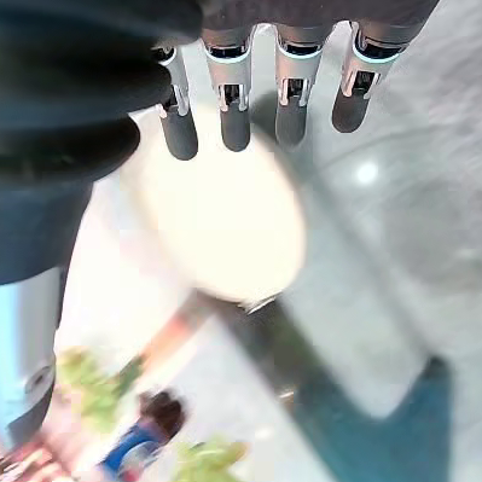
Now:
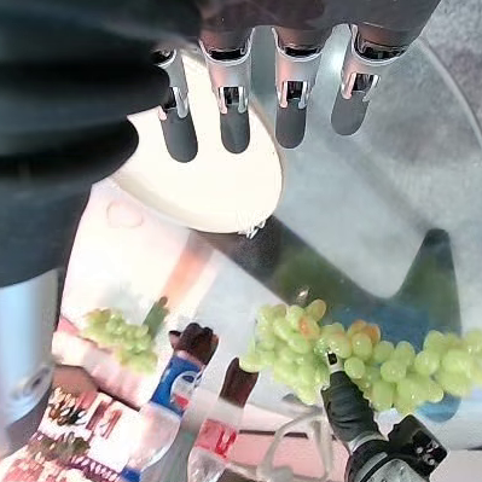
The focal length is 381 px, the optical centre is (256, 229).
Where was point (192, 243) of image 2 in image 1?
[186, 309]
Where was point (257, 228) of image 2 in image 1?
[259, 306]
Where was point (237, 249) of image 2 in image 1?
[230, 327]
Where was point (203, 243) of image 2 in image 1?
[197, 312]
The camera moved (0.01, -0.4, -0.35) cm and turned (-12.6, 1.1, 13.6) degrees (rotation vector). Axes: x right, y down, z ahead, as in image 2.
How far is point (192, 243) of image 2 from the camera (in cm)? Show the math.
In image 1: (186, 309)
Lens distortion: small
Corrected for the turn = (186, 309) rotated by (12.6, -1.1, -13.6) degrees = (191, 240)
Disparity in y = 240 - 243 = -3 px, too small to triangulate
Depth by eye ≈ 47.1 cm
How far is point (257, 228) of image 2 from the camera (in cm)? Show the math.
In image 1: (259, 306)
Lens distortion: small
Corrected for the turn = (259, 306) rotated by (12.6, -1.1, -13.6) degrees = (260, 220)
Disparity in y = 220 - 228 = -8 px, too small to triangulate
Depth by eye ≈ 39.9 cm
